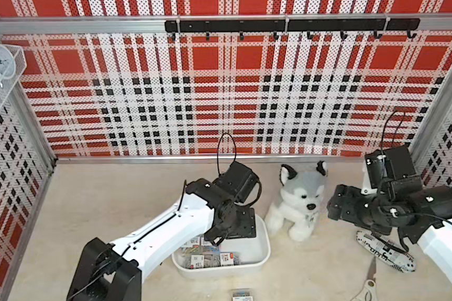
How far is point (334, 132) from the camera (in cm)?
123.7
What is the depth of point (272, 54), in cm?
101.0
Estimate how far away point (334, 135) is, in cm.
124.1
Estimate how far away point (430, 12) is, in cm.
91.8
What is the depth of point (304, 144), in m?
1.274
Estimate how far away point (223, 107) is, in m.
1.158
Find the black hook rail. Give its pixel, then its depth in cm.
(309, 26), 91.2 cm
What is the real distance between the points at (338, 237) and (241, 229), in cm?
35.6
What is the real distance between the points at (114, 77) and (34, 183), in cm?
44.0
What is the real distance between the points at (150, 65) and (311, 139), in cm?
56.8
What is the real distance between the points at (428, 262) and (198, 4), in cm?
86.4
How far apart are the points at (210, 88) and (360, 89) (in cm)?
42.8
